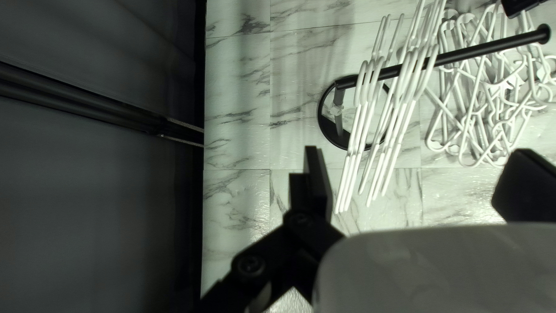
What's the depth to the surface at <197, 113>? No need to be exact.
about 93 centimetres
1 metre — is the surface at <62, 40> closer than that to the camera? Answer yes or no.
yes
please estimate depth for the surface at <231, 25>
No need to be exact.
about 74 centimetres
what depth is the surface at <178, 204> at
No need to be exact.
about 82 centimetres
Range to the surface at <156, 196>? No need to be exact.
about 74 centimetres
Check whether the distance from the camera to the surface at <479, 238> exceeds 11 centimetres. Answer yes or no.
no
